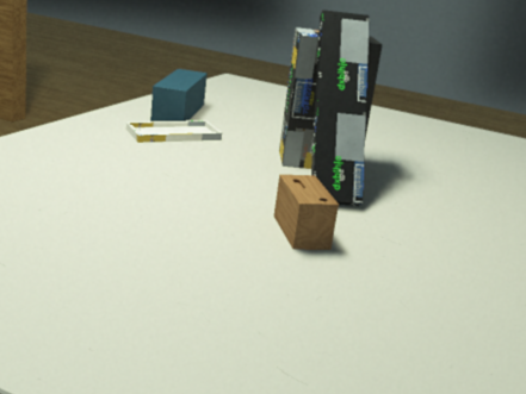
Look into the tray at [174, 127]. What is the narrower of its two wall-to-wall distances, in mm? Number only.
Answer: 54
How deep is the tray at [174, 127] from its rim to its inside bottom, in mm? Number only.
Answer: 8
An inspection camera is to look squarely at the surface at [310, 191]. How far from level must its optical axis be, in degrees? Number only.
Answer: 88
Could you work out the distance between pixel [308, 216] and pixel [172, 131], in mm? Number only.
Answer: 377
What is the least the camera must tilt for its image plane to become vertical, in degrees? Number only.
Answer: 22
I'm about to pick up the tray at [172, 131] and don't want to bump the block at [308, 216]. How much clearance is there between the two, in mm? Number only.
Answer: 261
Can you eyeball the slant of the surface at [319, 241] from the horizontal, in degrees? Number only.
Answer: 90
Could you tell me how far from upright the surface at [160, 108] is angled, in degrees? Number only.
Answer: 0
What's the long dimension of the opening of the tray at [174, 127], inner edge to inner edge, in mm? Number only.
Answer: 118
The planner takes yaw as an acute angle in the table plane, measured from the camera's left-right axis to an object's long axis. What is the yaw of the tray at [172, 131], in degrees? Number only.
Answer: 26
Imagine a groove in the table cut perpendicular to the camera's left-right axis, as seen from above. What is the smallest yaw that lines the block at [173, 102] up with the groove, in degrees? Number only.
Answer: 5
